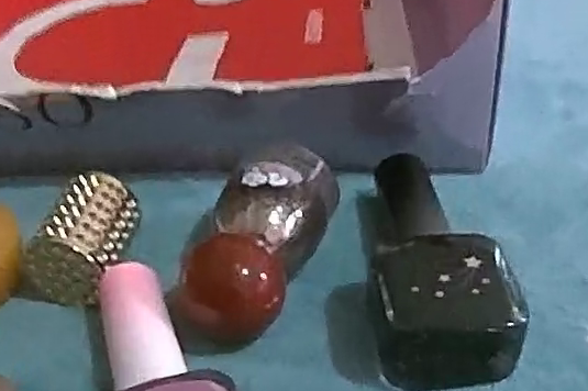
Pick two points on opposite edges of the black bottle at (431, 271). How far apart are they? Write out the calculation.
True span ≈ 3.4 cm
Opposite edges: (368, 277), (509, 265)
Span in the image = √((509 - 368)² + (277 - 265)²) = 142 px
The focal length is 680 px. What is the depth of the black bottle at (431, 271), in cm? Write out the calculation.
Distance from the camera = focal length × true span / span in the image = 680 × 3.4 / 142 = 16.3 cm
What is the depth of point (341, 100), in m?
0.19
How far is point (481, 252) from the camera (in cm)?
16.3
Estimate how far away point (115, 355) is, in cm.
14.6
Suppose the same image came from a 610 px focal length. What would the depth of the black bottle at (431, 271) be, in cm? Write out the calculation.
Distance from the camera = focal length × true span / span in the image = 610 × 3.4 / 142 = 14.6 cm
